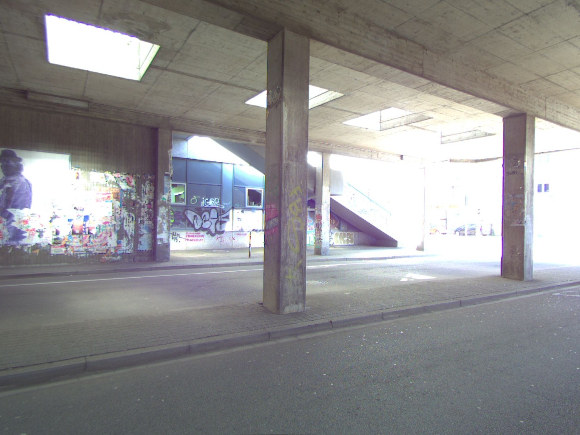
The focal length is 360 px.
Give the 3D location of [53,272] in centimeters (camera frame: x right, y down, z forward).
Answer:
(-647, 144, 958)

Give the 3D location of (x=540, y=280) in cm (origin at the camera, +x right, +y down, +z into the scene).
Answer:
(602, 146, 875)

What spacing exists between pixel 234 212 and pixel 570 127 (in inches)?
519

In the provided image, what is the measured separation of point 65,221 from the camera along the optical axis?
10799 mm

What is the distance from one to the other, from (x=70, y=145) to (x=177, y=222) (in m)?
5.98

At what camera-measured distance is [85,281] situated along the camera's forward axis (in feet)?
26.7

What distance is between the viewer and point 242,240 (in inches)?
705

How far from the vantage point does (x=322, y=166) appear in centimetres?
1604

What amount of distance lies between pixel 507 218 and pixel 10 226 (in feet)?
44.8

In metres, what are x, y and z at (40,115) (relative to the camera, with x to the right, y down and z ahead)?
(-7.44, -2.91, 10.44)

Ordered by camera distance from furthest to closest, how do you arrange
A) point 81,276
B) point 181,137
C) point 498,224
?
point 181,137 → point 498,224 → point 81,276

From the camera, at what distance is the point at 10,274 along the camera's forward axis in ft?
29.6

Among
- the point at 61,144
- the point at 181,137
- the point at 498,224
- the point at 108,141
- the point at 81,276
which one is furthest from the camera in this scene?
the point at 181,137

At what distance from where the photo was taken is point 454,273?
10.3m

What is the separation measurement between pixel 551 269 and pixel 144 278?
11.6m

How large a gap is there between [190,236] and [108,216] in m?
5.22

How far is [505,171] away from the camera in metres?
9.40

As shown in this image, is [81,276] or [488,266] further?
[488,266]

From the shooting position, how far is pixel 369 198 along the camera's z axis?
2022cm

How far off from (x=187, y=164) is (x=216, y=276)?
8.54 metres

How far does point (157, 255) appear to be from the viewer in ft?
39.5

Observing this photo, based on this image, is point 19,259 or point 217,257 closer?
point 19,259

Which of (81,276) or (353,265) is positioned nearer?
(81,276)
